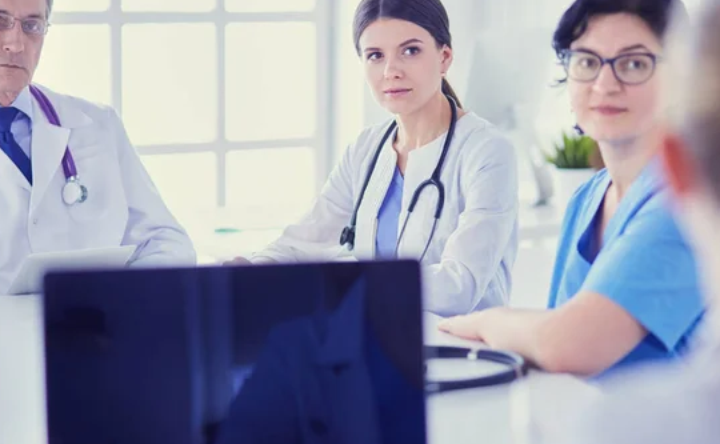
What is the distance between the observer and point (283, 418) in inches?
44.7

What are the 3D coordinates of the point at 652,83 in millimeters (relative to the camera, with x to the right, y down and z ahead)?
(468, -222, 1813)

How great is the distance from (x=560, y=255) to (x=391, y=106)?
669mm

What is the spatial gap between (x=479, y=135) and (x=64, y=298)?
1524 mm

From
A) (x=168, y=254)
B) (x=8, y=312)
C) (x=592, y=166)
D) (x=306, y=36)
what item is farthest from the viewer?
(x=306, y=36)

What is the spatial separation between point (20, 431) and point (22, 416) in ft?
0.20

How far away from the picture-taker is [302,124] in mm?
4458

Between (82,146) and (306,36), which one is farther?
(306,36)

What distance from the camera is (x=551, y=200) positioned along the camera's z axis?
13.0 ft

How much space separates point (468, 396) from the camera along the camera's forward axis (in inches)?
61.6

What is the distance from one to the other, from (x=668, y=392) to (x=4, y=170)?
2.01 metres

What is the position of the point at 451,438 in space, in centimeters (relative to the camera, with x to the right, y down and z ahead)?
(11, 27, 141)

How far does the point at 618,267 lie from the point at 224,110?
2844 mm

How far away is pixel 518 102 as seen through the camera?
12.1 ft

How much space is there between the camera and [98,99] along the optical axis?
400 cm

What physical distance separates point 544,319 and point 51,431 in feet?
2.61

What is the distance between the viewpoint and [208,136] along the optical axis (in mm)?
4293

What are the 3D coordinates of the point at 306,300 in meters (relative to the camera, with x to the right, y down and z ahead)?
(-0.05, 0.08, 1.12)

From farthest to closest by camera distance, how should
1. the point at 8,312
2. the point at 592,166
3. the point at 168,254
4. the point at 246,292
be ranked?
the point at 592,166, the point at 168,254, the point at 8,312, the point at 246,292

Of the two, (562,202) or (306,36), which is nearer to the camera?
(562,202)

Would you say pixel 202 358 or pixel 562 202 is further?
pixel 562 202

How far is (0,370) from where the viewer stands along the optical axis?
68.7 inches

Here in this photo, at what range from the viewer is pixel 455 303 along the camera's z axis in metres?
2.20
